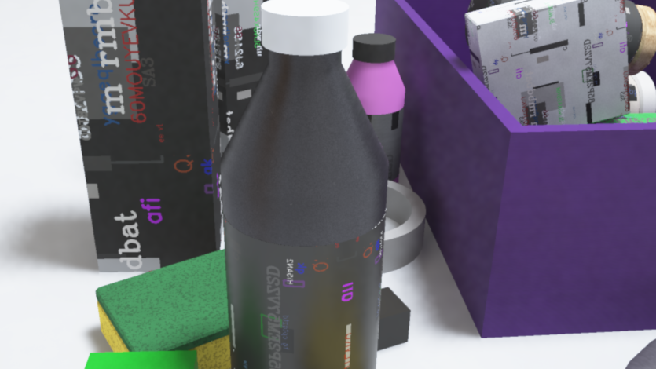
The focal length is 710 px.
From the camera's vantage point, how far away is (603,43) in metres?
0.41

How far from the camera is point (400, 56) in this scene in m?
0.57

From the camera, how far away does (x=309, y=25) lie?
0.757 ft

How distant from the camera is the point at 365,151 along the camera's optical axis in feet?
0.82

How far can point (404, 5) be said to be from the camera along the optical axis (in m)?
0.57

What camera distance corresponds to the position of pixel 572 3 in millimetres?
400

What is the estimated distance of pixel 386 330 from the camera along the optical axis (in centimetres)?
36.8

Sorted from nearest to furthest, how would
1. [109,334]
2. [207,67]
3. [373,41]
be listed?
1. [109,334]
2. [207,67]
3. [373,41]

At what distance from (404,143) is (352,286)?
0.32 m

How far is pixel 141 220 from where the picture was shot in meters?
0.42

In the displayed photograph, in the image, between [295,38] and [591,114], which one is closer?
[295,38]

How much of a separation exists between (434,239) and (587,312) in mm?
120

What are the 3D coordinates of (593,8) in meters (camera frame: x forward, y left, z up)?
(0.402, -0.150, 0.100)

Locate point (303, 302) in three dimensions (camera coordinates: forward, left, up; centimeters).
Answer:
(25.9, 0.9, -4.3)

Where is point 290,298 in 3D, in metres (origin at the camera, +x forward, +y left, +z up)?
(0.259, 0.014, -0.042)

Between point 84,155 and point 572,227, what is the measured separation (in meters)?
0.27

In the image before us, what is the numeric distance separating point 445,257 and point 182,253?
165mm

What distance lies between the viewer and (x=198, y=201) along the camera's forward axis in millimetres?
415

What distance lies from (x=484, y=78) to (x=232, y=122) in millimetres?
174

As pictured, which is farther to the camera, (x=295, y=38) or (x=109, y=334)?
(x=109, y=334)

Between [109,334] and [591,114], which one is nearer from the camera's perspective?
[109,334]

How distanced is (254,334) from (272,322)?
0.47 inches

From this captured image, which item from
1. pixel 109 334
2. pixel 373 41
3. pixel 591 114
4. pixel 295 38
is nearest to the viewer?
pixel 295 38
